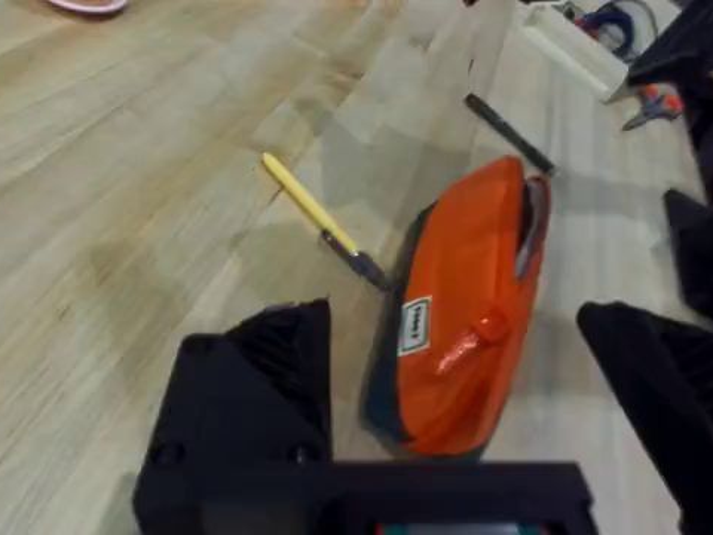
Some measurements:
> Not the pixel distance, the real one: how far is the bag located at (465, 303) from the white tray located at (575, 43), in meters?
0.683 meters
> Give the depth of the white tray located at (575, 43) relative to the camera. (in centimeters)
Somewhere near 81.9 centimeters.
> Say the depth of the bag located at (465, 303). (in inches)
I'd say 11.6 inches.
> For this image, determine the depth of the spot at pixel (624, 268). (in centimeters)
The depth is 53.4 centimeters.
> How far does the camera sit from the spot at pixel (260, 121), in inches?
That's 18.0 inches.
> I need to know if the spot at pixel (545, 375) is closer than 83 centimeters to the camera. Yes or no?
Yes
